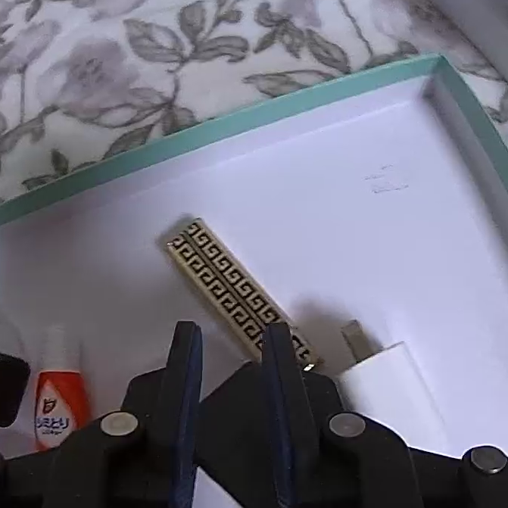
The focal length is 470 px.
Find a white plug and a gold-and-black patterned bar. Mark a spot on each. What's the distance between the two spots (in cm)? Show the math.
White plug: at (384, 362), depth ~ 14.0 cm
Gold-and-black patterned bar: at (237, 290), depth ~ 18.8 cm
Gap across the image ~ 5.0 cm
Depth gap = 18.8 - 14.0 = 4.8 cm
Total distance = sqrt(gap across the image**2 + depth gap**2) = sqrt(5.0**2 + 4.8**2) = 6.9 cm
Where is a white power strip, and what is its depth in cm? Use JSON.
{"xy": [498, 21], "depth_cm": 20.2}
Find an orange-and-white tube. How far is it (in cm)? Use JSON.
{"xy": [59, 400], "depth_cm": 18.0}
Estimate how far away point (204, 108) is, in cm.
24.8
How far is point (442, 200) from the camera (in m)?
0.200
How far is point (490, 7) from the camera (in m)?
0.205
